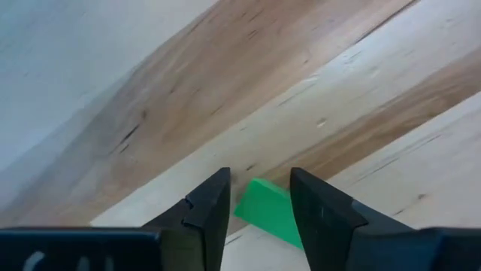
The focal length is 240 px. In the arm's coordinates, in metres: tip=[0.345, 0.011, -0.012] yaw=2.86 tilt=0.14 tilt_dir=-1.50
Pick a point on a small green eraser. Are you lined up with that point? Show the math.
Small green eraser: at (264, 207)
Spot straight below the gripper: (264, 180)
Error right in the picture ~ 0.001 m
Error up in the picture ~ -0.013 m
Picture right, in the arm's axes = (cos(yaw), sin(yaw)) = (cos(2.86), sin(2.86)) = (-0.961, 0.278)
Picture up, in the arm's axes = (-sin(yaw), cos(yaw)) = (-0.278, -0.961)
Move = error right * picture right + error up * picture up = 0.001 * (-0.961, 0.278) + (-0.013) * (-0.278, -0.961) = (0.003, 0.013) m
Target = tip + move = (0.345, 0.011) + (0.003, 0.013) = (0.348, 0.024) m
Distance to move = sqrt(0.003**2 + 0.013**2) = 0.013 m
Lined up (within 0.02 m)? 0.013 < 0.02, so yes
